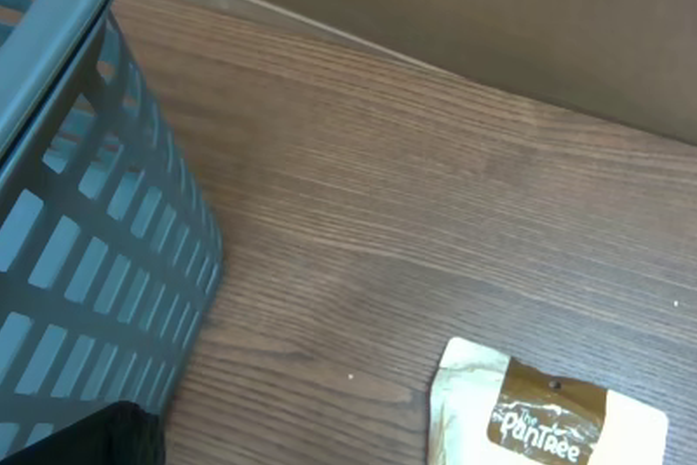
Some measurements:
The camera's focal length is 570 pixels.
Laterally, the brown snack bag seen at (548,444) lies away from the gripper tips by 0.076m right.
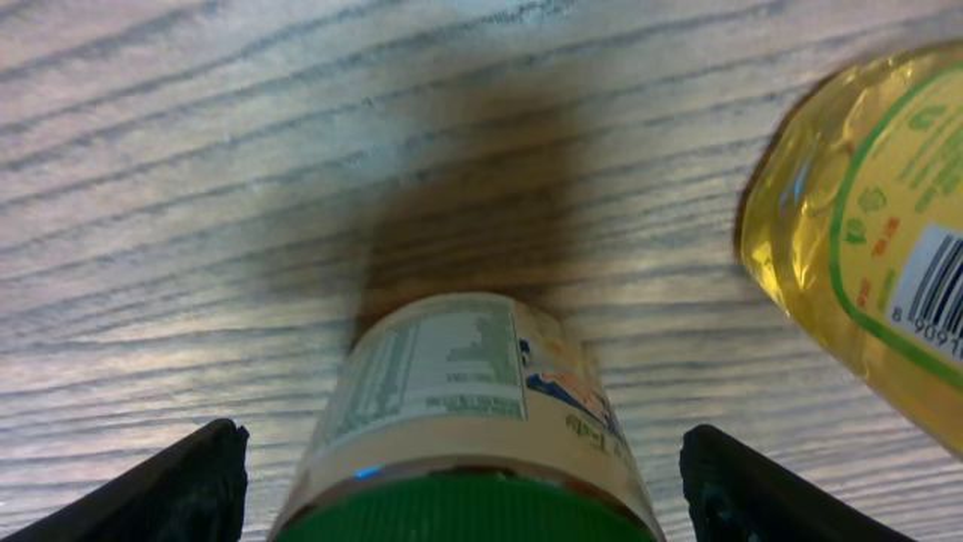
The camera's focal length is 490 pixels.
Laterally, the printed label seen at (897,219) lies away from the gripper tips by 0.066m right.
